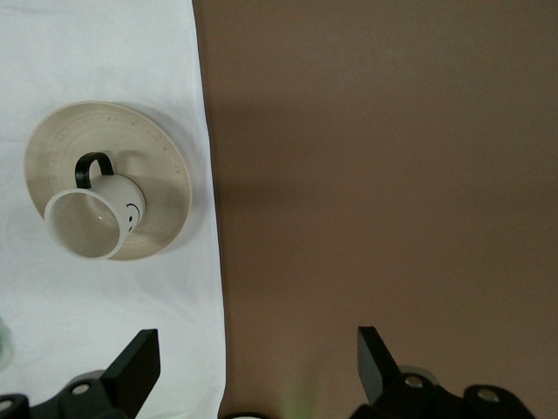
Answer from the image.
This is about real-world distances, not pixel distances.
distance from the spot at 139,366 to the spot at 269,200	370 millimetres
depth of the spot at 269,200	487 millimetres
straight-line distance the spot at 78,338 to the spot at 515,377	772 millimetres
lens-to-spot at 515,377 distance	593 millimetres
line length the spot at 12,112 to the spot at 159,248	266 millimetres
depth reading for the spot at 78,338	581 millimetres
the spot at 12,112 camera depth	451 millimetres
